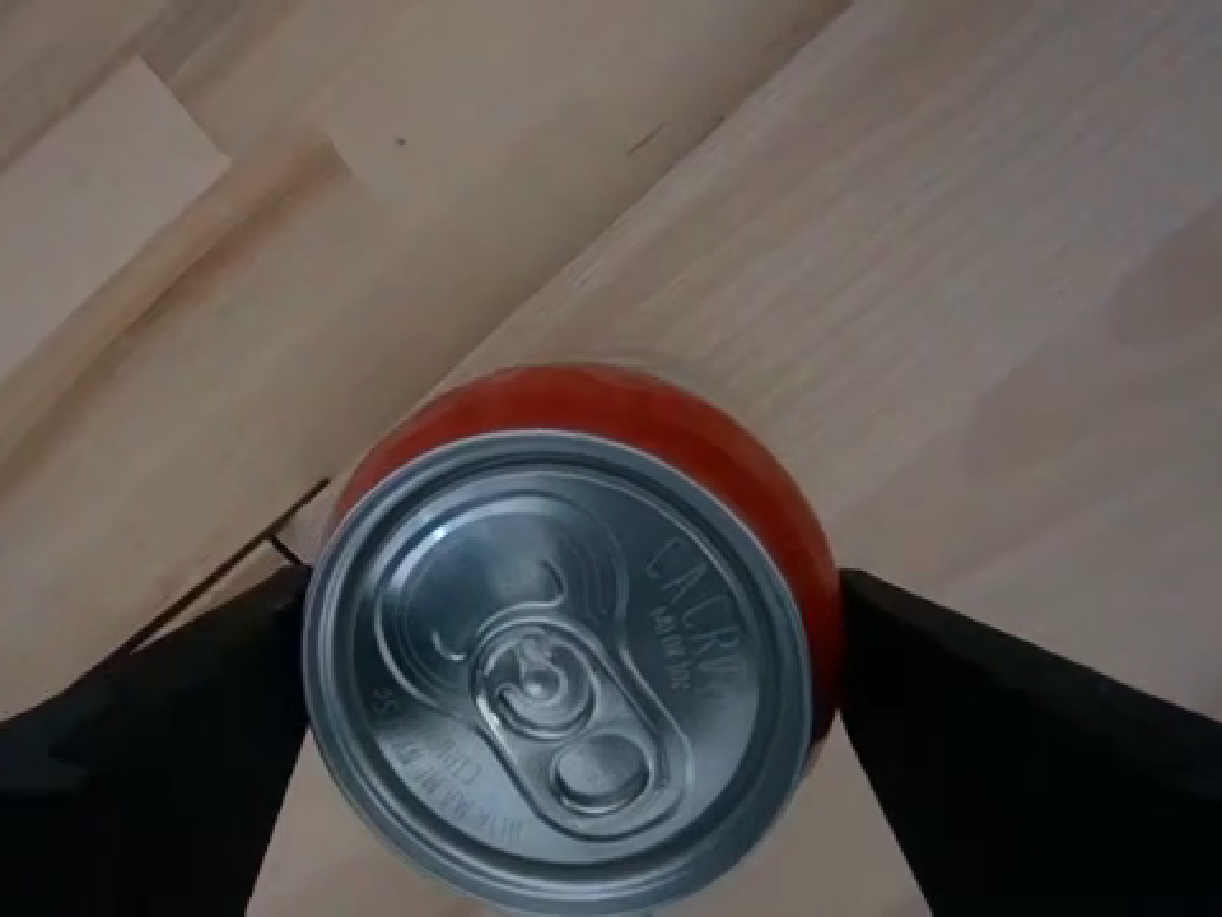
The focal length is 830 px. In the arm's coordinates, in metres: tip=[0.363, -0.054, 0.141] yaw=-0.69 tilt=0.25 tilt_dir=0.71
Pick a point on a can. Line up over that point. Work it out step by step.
Can: at (574, 610)
Going straight down, the gripper lands at: (578, 610)
Error right in the image ≈ -0.004 m
Error up in the image ≈ 0.006 m
Image right, in the arm's axes = (cos(yaw), sin(yaw)) = (cos(-0.69), sin(-0.69)) = (0.771, -0.637)
Image up, in the arm's axes = (-sin(yaw), cos(yaw)) = (0.637, 0.771)
Move = error right × image right + error up × image up = -0.004 × (0.771, -0.637) + 0.006 × (0.637, 0.771) = (0.001, 0.007) m
Goal = tip + move = (0.363, -0.054) + (0.001, 0.007) = (0.364, -0.047) m
Length of the move = √(0.001² + 0.007²) = 0.007 m
Lined up before the move (within 0.02 m)? 0.007 < 0.02, so yes
